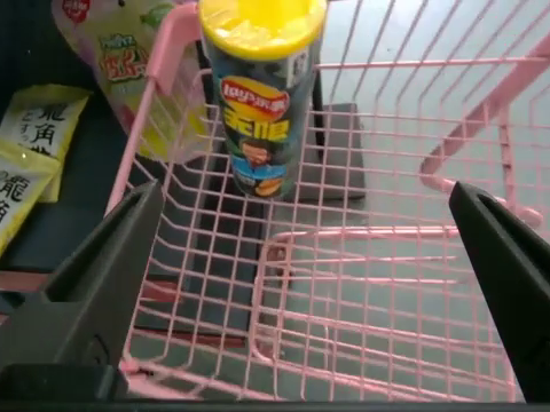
[request] Tell me the distance from the viewpoint to the spot at pixel (273, 185). Answer in m. Leave out the unit.
[reply] 0.355
[request] Let me know the depth of the spot at pixel (191, 155). Answer in m. Leave out the unit.
[reply] 0.505
[request] In the actual world, the spot at pixel (195, 140) is how far from the spot at pixel (284, 52), in m? Leave out the unit.
[reply] 0.307
[request] Which is farther away in this picture, the spot at pixel (195, 140) or the spot at pixel (243, 104)?
[reply] spot at pixel (195, 140)
[request] Which is farther out, the spot at pixel (284, 52) or the spot at pixel (289, 155)?
[reply] spot at pixel (289, 155)
[request] Work out how far the spot at pixel (18, 168) is from the camera's viewpoint. Answer in m. Leave out the unit.
[reply] 0.534
[request] Length of the straight line joining the spot at pixel (243, 104) and the spot at pixel (18, 168), in m? Leave out the unit.
[reply] 0.449
